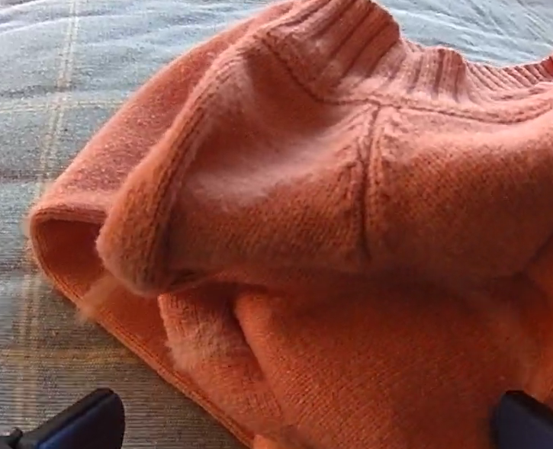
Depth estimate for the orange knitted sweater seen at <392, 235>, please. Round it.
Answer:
12 cm.
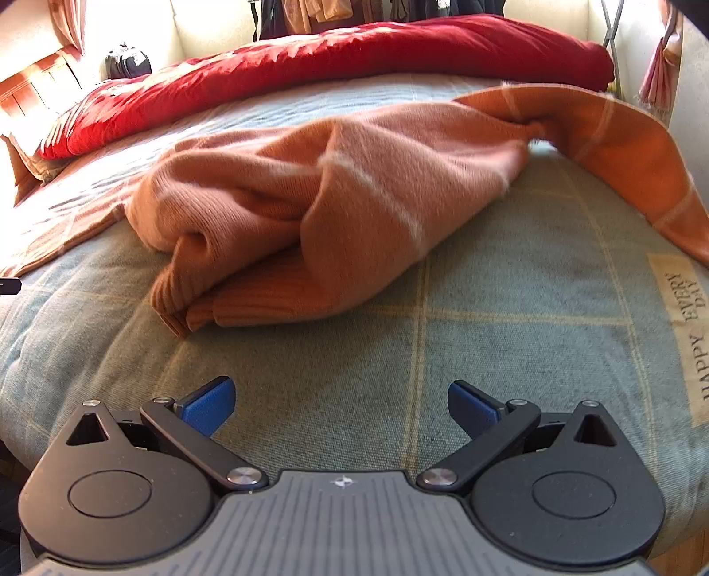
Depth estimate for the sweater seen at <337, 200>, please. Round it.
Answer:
16 cm.
